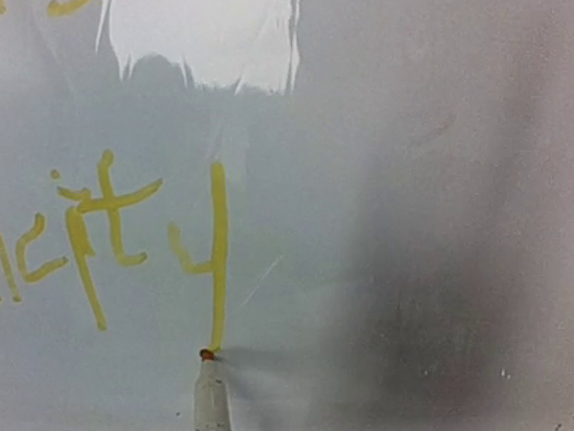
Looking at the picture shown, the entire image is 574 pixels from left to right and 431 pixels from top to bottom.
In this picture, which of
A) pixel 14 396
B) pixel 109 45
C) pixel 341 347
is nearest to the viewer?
pixel 109 45

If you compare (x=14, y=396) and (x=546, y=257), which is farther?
(x=14, y=396)

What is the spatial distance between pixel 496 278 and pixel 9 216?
0.426 feet

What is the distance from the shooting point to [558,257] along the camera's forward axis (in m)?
0.11

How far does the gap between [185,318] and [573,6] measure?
0.12m

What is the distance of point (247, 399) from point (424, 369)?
0.167 feet

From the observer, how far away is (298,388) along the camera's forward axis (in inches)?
5.34

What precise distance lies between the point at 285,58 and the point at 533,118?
0.183 feet

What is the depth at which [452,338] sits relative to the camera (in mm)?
125

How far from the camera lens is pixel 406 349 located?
127 millimetres

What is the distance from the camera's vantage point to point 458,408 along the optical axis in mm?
132

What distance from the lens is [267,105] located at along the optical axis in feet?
0.36

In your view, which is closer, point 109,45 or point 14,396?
point 109,45

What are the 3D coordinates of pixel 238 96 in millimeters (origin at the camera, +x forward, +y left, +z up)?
(109, 10, 26)

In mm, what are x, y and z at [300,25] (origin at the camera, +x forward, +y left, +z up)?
(102, -4, 40)

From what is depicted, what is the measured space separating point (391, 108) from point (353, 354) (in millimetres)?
64

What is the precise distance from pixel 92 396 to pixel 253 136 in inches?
3.87

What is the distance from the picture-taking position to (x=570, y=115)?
10.2 centimetres

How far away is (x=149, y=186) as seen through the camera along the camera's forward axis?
4.70 inches

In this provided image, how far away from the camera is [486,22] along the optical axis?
0.10 meters

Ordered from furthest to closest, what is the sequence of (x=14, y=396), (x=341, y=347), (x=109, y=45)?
(x=14, y=396) → (x=341, y=347) → (x=109, y=45)

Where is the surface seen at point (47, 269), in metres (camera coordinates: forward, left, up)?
(0.132, 0.067, -0.015)

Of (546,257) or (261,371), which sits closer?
(546,257)
